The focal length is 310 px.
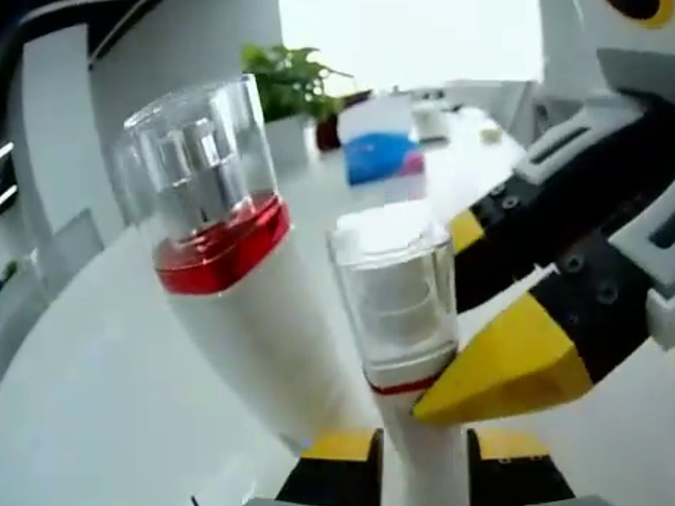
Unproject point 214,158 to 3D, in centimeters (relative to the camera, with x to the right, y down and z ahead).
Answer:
(-3.4, -2.5, 7.7)

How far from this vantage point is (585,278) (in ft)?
0.171

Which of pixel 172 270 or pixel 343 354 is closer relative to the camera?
pixel 172 270

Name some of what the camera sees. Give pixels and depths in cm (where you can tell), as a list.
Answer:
- potted plant (291, 80): 72.3 cm
- clear cap (393, 301)

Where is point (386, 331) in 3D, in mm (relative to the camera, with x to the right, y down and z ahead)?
(11, 18, 71)

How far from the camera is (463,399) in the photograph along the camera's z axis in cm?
6.4

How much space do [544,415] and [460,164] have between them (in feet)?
1.582

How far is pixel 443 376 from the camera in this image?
0.073 metres

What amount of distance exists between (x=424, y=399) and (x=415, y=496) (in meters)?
0.082

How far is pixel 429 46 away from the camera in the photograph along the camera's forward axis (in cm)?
169.8

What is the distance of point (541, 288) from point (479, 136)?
30.91 inches

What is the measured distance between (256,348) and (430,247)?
0.054 m

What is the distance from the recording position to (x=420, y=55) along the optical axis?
1.751m

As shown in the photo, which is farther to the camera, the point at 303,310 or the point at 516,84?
the point at 516,84

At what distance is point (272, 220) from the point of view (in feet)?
0.284

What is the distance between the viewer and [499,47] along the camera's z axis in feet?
5.086

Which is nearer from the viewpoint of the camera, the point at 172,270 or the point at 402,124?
the point at 172,270

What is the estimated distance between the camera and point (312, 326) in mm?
97
